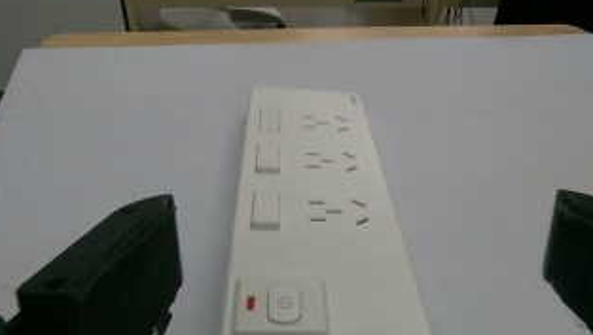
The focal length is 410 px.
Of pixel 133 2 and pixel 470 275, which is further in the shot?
pixel 133 2

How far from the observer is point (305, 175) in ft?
0.781

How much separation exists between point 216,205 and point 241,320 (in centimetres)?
9.8

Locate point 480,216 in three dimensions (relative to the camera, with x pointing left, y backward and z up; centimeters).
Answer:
(-11.8, -25.6, -3.2)

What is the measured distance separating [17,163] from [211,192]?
122 mm

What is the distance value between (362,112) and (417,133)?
2.32 inches

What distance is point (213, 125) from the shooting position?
1.034 ft

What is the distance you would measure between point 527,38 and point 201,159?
50.0 centimetres

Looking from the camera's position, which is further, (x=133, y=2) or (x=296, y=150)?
(x=133, y=2)

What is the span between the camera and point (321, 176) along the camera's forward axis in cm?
23.8

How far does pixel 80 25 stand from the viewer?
1281 millimetres

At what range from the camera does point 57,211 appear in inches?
9.18

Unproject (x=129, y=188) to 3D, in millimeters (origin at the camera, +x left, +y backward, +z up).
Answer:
(101, -253, -13)

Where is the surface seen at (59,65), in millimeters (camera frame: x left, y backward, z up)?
(206, -371, 89)

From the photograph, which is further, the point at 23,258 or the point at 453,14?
the point at 453,14

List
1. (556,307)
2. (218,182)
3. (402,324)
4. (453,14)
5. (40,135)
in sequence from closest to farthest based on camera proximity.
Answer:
(402,324), (556,307), (218,182), (40,135), (453,14)

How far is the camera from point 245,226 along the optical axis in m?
0.203

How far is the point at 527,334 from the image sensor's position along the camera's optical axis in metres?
0.190

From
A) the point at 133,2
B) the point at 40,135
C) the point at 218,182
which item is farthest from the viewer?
the point at 133,2

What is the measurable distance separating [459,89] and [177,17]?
5.007ft

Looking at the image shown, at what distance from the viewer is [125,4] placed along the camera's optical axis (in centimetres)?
131.2

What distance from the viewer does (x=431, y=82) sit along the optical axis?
1.347 feet

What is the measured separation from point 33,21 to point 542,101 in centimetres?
136.2
